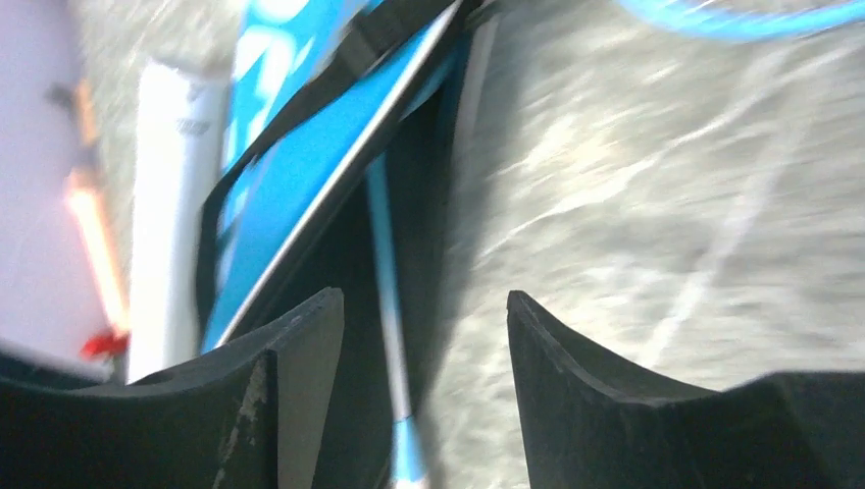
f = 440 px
If this photo were rotated 180 degrees, would the white tube at (x=182, y=97) end up left of centre?
No
Pulling a string tight with the strap at (x=383, y=28) as the anchor and the white tube at (x=182, y=97) as the far end, which way does it stretch in the image, right or left?
Left
Would an on-camera flash light the strap at (x=383, y=28) less strongly than the white tube at (x=182, y=97)?
No
If the strap at (x=383, y=28) and the white tube at (x=182, y=97) were towed in a line straight toward the camera, would the white tube at (x=182, y=97) be in front?
No
